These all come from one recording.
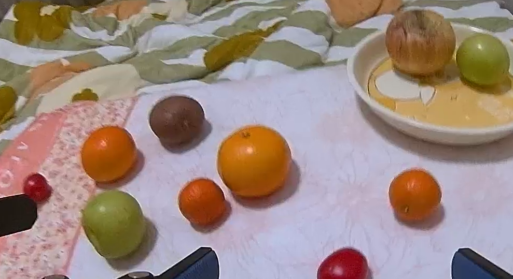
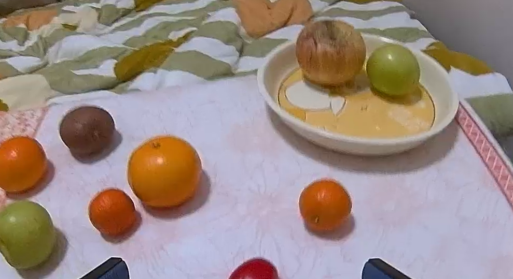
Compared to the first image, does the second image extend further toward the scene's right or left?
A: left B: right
B
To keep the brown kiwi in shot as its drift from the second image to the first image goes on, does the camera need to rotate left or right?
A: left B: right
B
